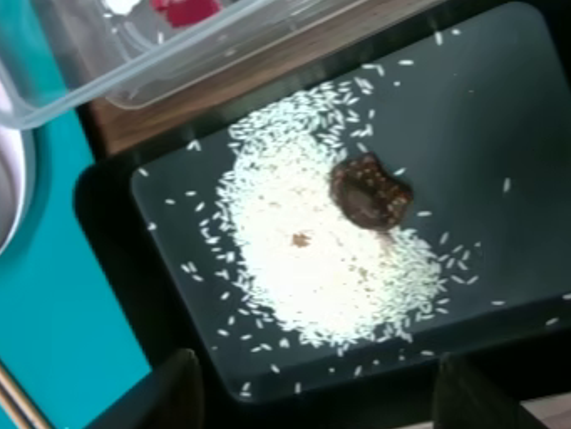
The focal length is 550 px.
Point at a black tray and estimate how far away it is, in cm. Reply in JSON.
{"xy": [499, 111], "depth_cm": 26.6}
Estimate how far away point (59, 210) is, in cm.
35.0
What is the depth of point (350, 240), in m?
0.300
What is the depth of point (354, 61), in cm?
27.4
